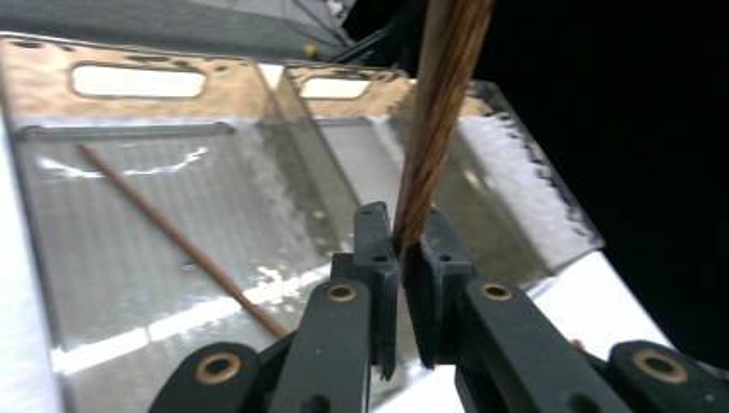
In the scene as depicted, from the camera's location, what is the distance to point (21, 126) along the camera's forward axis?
24.8 cm

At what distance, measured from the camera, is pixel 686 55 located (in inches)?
28.52

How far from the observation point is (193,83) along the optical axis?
293mm

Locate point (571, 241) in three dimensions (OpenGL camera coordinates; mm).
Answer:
(261, -44, -468)

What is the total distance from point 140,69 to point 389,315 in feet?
0.899

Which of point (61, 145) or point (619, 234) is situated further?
point (619, 234)

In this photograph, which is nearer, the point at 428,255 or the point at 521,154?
the point at 428,255

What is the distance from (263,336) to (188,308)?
5.4 centimetres

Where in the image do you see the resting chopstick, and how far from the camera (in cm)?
(181,240), 26.4 cm

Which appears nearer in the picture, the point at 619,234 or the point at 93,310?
the point at 93,310

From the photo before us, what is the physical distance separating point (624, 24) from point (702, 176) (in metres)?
0.355

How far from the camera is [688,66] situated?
28.53 inches

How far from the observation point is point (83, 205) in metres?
0.246

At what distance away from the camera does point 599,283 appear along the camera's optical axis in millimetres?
538

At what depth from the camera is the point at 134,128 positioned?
0.965 ft

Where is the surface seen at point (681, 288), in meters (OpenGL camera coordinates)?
(0.643, -0.165, -0.749)

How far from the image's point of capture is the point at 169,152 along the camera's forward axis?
0.983ft

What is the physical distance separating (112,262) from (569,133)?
966 mm
